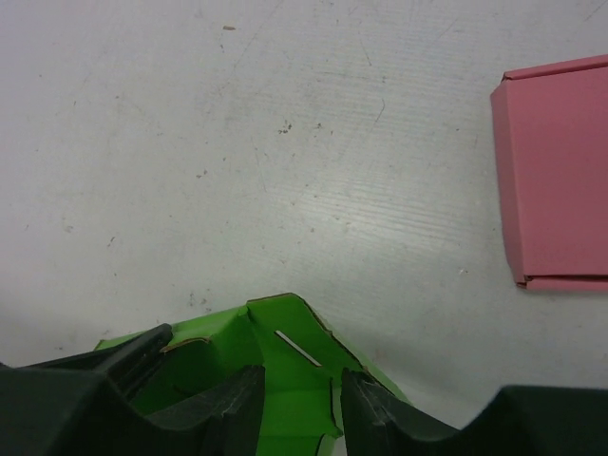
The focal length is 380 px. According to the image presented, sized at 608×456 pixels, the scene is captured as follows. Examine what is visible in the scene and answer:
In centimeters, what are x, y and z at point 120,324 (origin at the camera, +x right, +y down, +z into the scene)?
(-15.2, 8.2, 31.0)

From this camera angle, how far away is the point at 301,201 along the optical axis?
0.906 ft

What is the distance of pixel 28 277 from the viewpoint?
34.8 cm

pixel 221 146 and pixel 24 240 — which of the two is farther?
pixel 24 240

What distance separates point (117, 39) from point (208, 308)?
273mm

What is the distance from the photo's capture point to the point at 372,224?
25.8 cm

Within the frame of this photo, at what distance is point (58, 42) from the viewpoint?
0.380m

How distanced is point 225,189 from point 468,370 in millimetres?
213

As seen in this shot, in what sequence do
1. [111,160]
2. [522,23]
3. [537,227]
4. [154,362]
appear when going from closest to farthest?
[154,362] → [537,227] → [522,23] → [111,160]

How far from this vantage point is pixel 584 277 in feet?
0.647

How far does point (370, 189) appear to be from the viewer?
0.859 feet

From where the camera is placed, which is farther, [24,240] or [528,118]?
[24,240]

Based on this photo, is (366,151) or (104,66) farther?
(104,66)

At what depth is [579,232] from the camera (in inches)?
7.83

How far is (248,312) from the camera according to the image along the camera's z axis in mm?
156

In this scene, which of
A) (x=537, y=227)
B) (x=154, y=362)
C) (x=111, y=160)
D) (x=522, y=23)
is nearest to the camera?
(x=154, y=362)

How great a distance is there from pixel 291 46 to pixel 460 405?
28.3 cm

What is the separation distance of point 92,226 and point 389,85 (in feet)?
0.914

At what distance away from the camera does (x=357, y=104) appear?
27.3 centimetres

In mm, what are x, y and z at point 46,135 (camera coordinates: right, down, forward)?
(-254, -91, 367)

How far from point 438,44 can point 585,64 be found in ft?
0.298

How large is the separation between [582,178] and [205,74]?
28.2 cm

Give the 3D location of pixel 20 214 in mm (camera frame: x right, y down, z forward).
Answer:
(-277, -12, 363)
